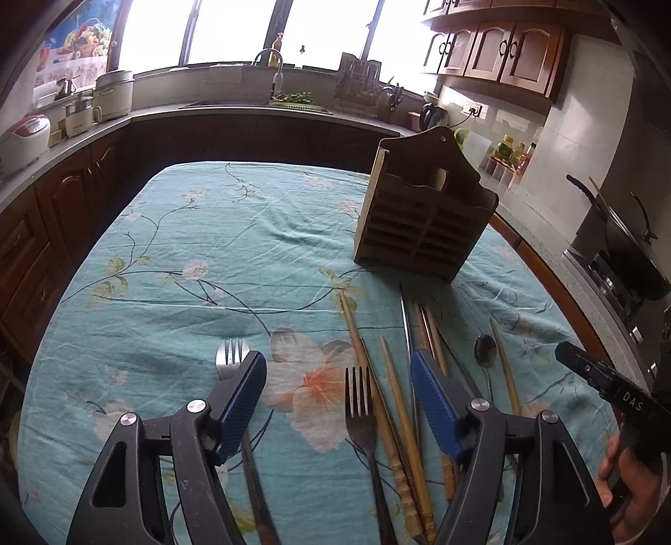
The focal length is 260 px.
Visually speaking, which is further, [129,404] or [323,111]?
[323,111]

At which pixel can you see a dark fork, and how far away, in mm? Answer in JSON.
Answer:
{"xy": [361, 415], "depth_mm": 189}

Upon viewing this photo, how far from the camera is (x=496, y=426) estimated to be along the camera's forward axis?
0.204ft

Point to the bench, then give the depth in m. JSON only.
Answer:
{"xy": [168, 235], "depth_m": 0.287}

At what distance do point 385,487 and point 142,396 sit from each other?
197 millimetres

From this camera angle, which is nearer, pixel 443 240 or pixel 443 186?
pixel 443 186

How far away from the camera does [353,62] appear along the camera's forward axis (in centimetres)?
115.6

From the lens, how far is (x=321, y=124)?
1.091m

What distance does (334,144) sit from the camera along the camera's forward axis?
1176 millimetres

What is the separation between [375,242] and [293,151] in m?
1.084

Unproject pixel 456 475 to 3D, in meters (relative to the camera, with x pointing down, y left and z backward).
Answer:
(0.158, -0.100, -0.159)

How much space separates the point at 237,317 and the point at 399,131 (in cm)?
142.2

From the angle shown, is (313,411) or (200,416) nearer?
(200,416)

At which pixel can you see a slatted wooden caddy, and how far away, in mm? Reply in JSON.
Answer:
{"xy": [424, 218], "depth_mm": 282}

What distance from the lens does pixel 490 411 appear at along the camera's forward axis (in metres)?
0.069

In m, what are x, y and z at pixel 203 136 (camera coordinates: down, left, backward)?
(-0.718, 0.642, -0.985)

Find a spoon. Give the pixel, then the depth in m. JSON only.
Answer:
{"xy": [486, 352], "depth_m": 0.263}

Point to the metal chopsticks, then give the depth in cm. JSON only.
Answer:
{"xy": [406, 323], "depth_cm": 27.1}

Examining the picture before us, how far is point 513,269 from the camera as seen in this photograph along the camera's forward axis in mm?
436

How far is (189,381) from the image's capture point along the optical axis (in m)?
0.172

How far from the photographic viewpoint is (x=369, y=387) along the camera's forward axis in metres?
0.209

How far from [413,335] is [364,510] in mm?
178
